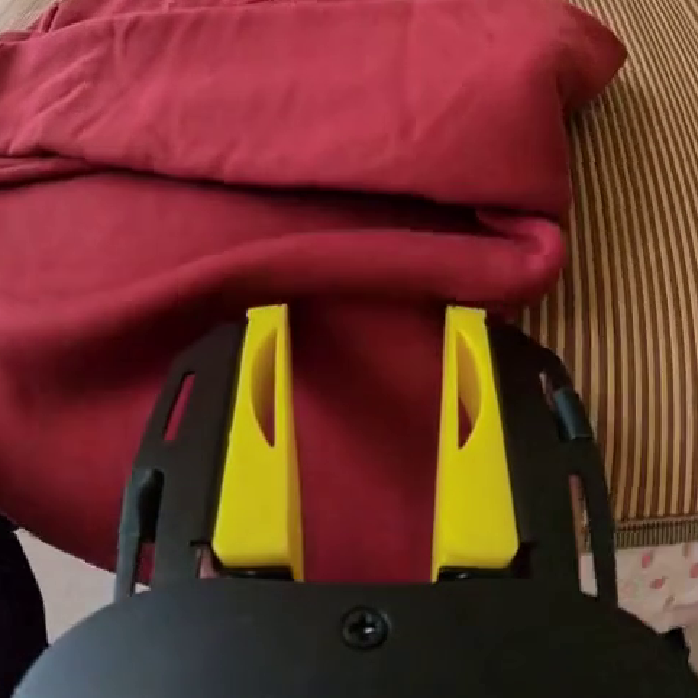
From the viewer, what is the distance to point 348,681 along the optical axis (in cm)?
4.2

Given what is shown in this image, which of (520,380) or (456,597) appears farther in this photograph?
(520,380)

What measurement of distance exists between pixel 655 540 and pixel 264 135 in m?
0.257

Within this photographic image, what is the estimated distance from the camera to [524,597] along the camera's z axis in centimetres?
4.9

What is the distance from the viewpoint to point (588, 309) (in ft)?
0.541

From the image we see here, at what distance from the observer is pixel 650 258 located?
0.551ft

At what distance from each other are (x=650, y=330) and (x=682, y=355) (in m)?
0.022

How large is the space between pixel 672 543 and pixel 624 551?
2.7cm

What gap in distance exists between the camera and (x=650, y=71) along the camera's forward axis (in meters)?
0.190

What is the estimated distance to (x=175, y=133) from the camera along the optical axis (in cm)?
17.7

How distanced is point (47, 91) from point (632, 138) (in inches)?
15.00

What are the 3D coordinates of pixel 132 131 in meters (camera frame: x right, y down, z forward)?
(-0.118, -0.114, 0.181)

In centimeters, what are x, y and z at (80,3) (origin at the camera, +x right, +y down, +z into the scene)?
(-25.7, -31.5, 24.2)

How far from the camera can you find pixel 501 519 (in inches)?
2.57

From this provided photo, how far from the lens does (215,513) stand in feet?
0.223

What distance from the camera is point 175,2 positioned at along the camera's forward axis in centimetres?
23.4

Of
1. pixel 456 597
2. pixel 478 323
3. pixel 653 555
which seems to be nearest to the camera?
pixel 456 597

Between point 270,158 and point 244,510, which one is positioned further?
point 270,158

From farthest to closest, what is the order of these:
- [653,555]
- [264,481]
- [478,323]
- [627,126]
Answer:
[627,126], [653,555], [478,323], [264,481]

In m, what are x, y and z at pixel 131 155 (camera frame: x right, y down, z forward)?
(-0.117, -0.100, 0.182)

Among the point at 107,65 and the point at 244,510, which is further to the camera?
the point at 107,65

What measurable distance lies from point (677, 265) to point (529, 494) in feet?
0.589
